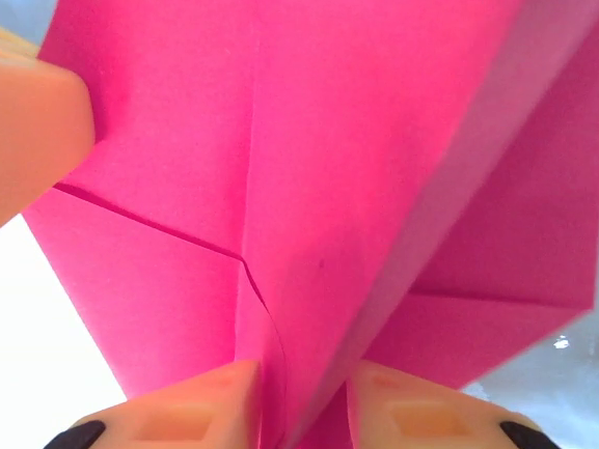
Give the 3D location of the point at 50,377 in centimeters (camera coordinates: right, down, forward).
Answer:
(-8.9, 5.5, 14.5)

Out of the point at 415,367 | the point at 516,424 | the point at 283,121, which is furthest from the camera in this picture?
the point at 415,367

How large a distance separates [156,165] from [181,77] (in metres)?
0.026

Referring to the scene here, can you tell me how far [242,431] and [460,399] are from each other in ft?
0.124

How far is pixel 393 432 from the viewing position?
0.061 metres

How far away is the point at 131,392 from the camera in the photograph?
0.137 m

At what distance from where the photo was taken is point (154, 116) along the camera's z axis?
0.109 metres

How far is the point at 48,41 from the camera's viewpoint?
4.18 inches

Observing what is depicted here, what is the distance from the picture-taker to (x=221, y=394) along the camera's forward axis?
0.073 meters

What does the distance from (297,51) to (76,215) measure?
0.083 metres

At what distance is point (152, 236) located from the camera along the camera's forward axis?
12.4 cm

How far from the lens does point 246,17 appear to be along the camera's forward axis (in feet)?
0.319

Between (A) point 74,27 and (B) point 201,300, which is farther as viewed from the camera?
(B) point 201,300

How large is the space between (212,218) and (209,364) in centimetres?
5.1

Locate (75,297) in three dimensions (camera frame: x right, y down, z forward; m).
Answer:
(-0.073, 0.024, 0.131)

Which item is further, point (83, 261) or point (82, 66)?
point (83, 261)

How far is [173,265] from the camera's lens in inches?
4.92
